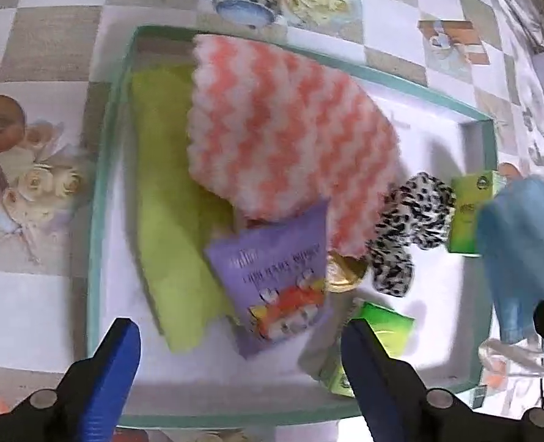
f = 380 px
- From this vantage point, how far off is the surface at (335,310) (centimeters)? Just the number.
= 25.1
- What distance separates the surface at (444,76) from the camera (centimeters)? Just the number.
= 30.6
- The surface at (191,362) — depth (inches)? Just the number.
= 8.6
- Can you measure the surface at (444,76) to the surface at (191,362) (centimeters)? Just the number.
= 32.0
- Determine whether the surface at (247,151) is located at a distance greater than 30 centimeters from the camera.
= No.
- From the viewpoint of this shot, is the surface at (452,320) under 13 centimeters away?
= No.
